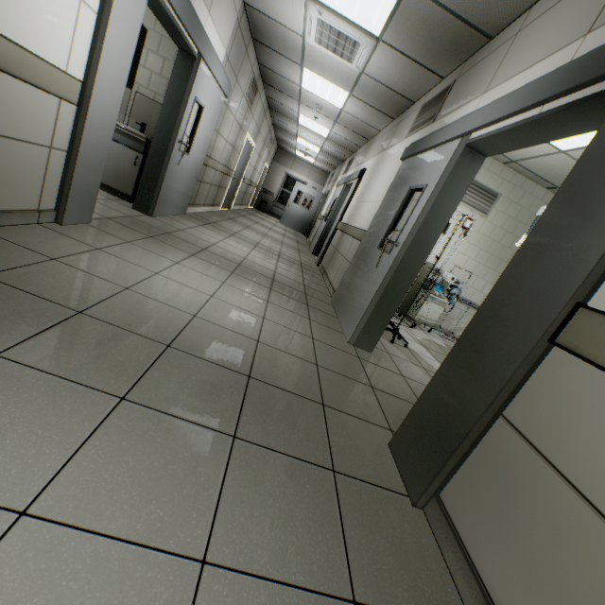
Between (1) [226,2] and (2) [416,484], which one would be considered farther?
(1) [226,2]

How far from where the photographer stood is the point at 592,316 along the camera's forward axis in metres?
1.08

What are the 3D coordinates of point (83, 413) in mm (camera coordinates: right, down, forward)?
(-822, 417, 1137)

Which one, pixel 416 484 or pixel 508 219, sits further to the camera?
pixel 508 219

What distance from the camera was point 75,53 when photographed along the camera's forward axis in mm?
2164

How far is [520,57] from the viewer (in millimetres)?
2387

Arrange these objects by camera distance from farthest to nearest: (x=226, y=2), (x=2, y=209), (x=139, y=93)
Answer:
1. (x=139, y=93)
2. (x=226, y=2)
3. (x=2, y=209)

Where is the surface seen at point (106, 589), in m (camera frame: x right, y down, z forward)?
(-0.48, 0.70, 0.74)

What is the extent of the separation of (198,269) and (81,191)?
119 centimetres

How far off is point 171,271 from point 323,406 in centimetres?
188

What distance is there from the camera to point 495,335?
141cm

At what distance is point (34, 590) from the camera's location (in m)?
0.69

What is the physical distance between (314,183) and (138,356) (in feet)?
53.9

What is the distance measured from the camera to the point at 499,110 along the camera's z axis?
210cm

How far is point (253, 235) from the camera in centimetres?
713

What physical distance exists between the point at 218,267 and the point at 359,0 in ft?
11.0

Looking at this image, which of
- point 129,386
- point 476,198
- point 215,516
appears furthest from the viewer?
point 476,198

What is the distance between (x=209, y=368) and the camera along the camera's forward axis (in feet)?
5.69

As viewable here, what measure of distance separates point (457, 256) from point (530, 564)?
230 inches

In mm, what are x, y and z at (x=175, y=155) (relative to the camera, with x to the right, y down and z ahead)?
(-1778, -2056, 4230)

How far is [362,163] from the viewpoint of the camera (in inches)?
293

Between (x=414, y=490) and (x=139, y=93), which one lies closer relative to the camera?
(x=414, y=490)

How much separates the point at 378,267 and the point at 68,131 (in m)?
2.95
